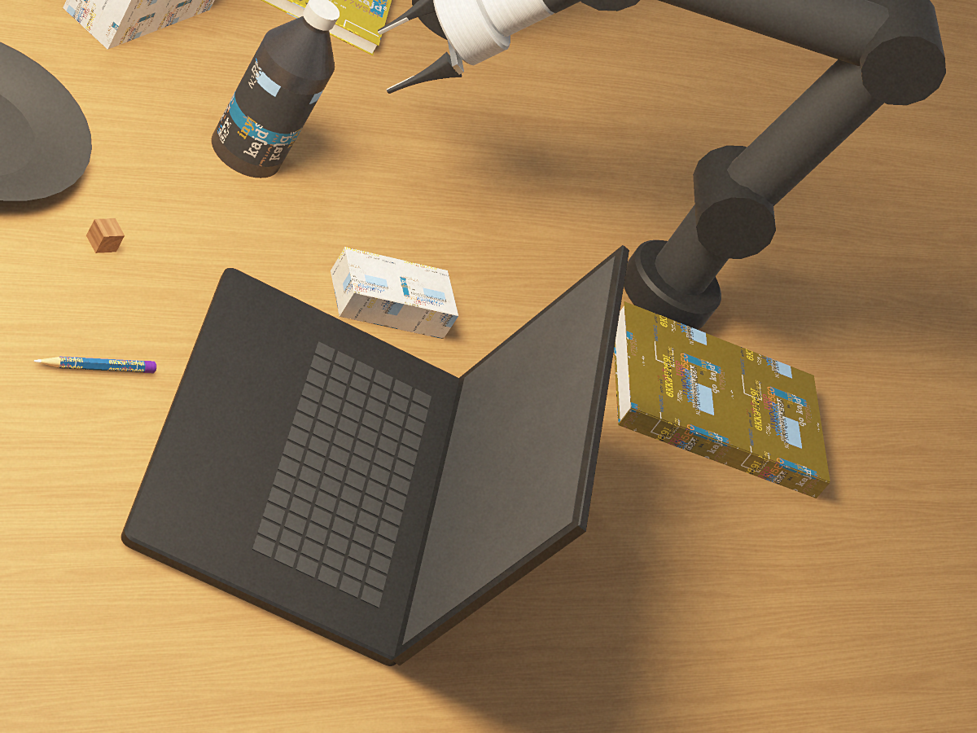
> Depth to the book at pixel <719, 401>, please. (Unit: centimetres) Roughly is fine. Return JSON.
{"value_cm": 216}
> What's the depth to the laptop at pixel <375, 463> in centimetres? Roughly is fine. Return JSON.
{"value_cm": 189}
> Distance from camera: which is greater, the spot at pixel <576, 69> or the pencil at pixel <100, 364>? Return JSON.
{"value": "spot at pixel <576, 69>"}
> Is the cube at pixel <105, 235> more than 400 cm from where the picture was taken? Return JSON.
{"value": false}
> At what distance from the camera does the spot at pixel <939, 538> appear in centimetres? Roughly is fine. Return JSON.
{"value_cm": 222}
